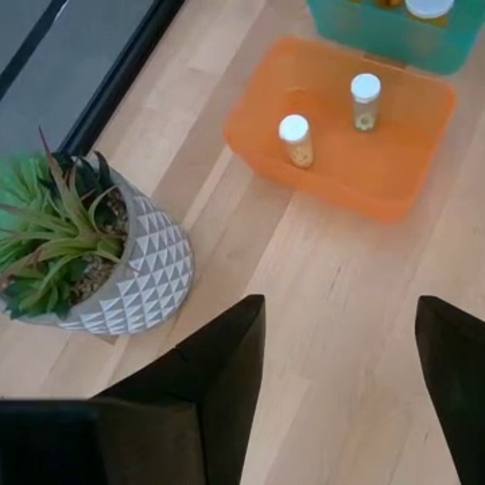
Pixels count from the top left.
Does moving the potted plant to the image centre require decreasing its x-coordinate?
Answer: no
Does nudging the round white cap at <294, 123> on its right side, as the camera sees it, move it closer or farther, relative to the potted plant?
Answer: closer
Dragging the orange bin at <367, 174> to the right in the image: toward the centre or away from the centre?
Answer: away from the centre
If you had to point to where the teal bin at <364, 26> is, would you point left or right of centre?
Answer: right
